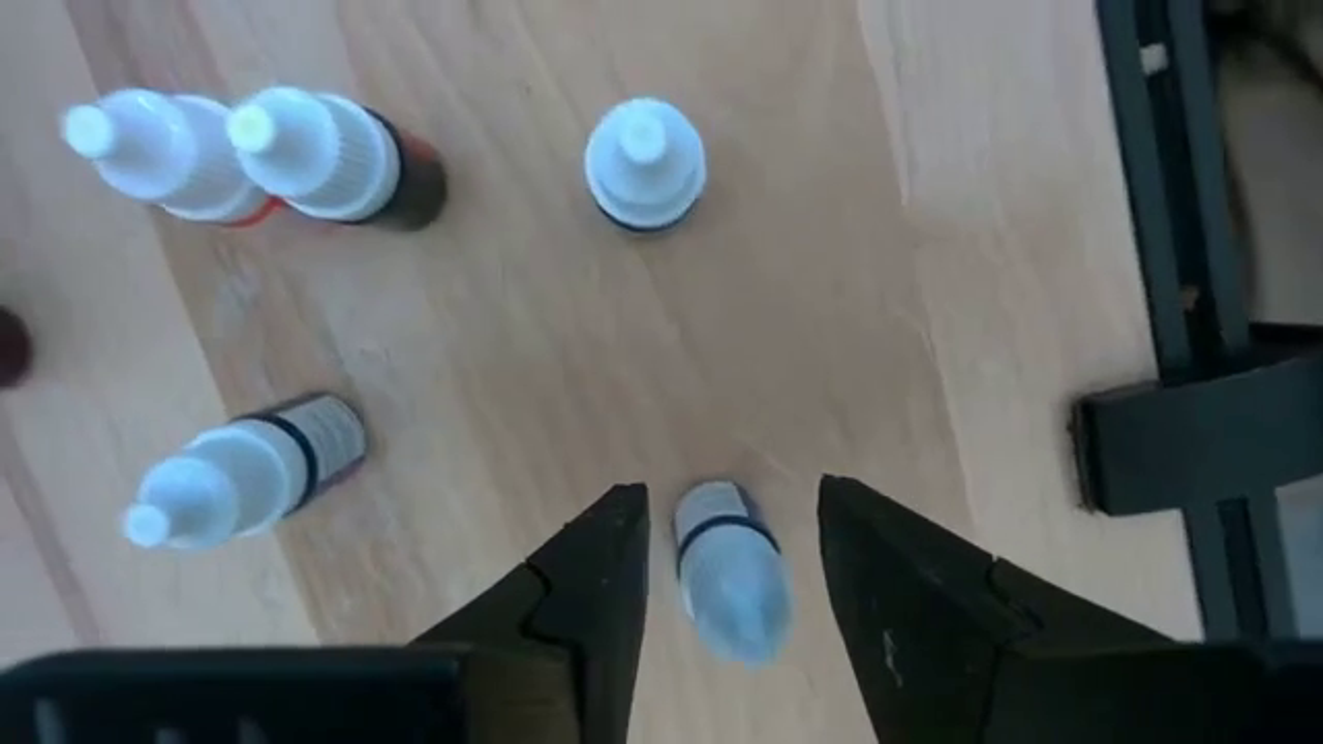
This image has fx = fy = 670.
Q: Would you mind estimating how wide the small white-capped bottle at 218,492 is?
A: 1.7 centimetres
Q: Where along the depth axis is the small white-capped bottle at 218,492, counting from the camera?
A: 9.4 centimetres
